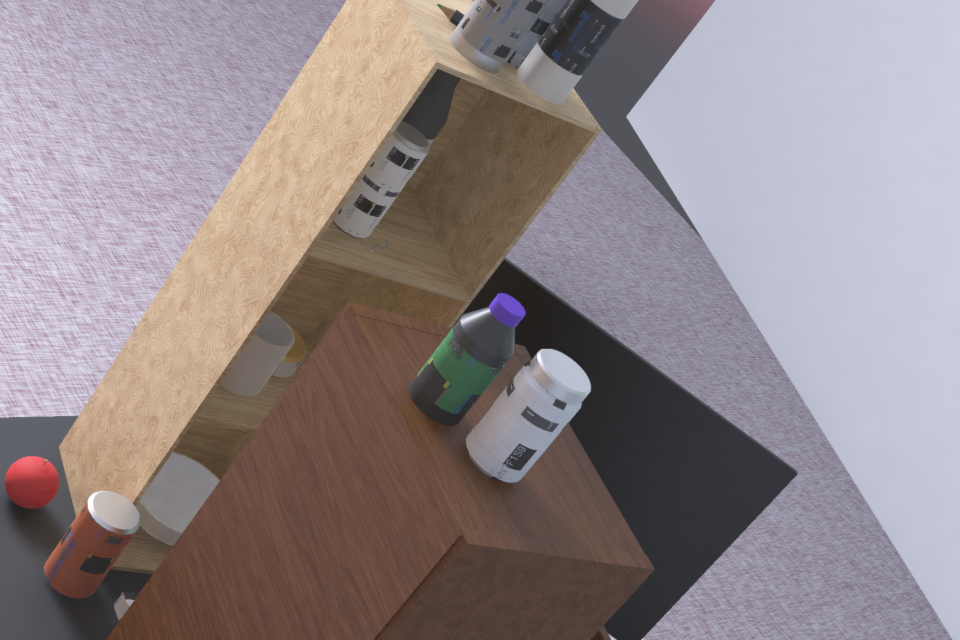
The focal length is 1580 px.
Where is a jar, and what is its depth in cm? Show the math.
Location: (528, 416)
Endpoints: (482, 470), (573, 361)
Span in the image = √((573 − 482)² + (470 − 361)²) = 142 px
True span ≈ 12.5 cm
Distance from the camera = focal length × true span ÷ span in the image = 1580 × 12.5 ÷ 142 = 139.1 cm
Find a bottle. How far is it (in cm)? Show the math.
Location: (467, 361)
Endpoints: (425, 414), (515, 300)
Span in the image = √((515 − 425)² + (414 − 300)²) = 145 px
True span ≈ 13.2 cm
Distance from the camera = focal length × true span ÷ span in the image = 1580 × 13.2 ÷ 145 = 143.8 cm
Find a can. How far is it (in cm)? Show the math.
Location: (382, 182)
Endpoints: (346, 234), (418, 131)
Span in the image = √((418 − 346)² + (234 − 131)²) = 126 px
True span ≈ 14.1 cm
Distance from the camera = focal length × true span ÷ span in the image = 1580 × 14.1 ÷ 126 = 176.8 cm
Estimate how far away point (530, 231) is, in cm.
575.5
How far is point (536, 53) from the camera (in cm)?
167.2
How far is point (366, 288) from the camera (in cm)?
198.2
